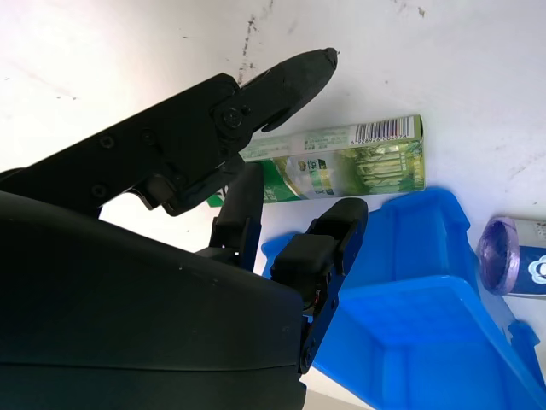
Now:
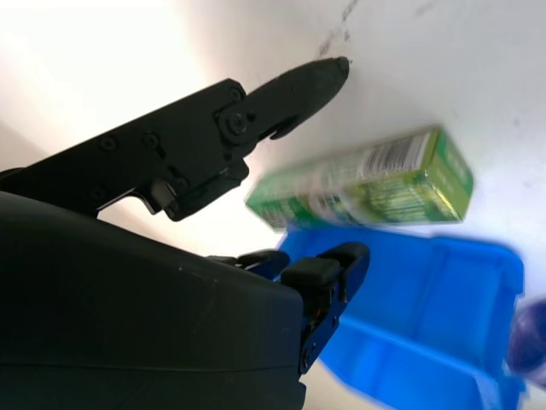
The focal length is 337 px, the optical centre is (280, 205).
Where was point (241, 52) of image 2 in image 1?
hidden
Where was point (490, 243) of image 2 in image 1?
[426, 192]
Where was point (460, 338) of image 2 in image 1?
[427, 264]
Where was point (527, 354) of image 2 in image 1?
[495, 275]
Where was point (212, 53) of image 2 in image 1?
hidden
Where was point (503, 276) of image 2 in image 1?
[443, 209]
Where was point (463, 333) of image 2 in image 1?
[428, 260]
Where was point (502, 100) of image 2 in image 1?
[376, 71]
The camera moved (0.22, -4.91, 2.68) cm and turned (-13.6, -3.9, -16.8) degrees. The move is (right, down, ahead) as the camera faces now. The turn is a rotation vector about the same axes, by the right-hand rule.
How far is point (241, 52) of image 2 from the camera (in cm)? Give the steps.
Same point in image 1: hidden, so can't triangulate
Estimated depth ≈ 17.3 cm
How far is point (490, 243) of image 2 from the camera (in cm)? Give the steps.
Same point in image 1: (426, 192)
Lens distortion: small
Corrected for the turn = (426, 192) rotated by (13.6, 3.9, 16.8) degrees = (467, 159)
Parallax in y = 159 - 243 = -84 px
Pixels from centre = 159 - 205 = -46 px
Depth = (focal length * move down - pixels from centre * move ahead) / parallax = (337 * (-4.91) - (-46) * 2.68) / (-84) = (-1654.67 - (-123.28)) / (-84) = -1531.39 / (-84) = 18.2 cm
